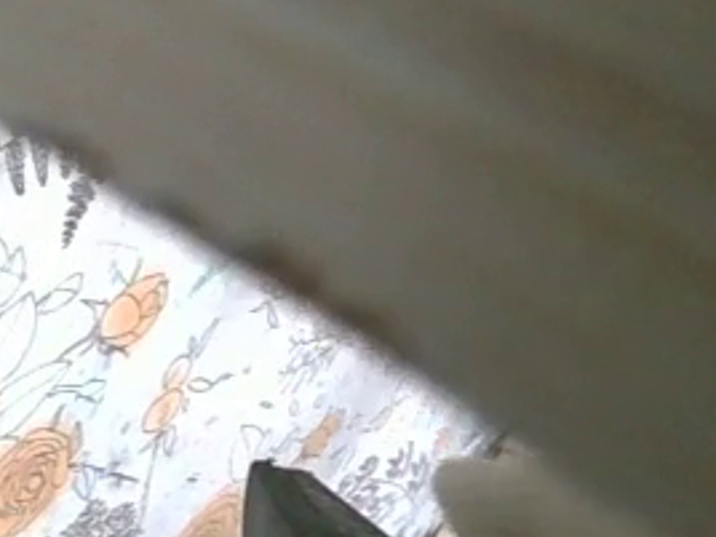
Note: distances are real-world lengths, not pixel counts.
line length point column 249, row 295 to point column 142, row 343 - 36 millimeters
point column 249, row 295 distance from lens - 255 millimeters
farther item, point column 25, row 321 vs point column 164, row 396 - point column 164, row 396
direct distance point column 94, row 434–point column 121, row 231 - 50 millimeters
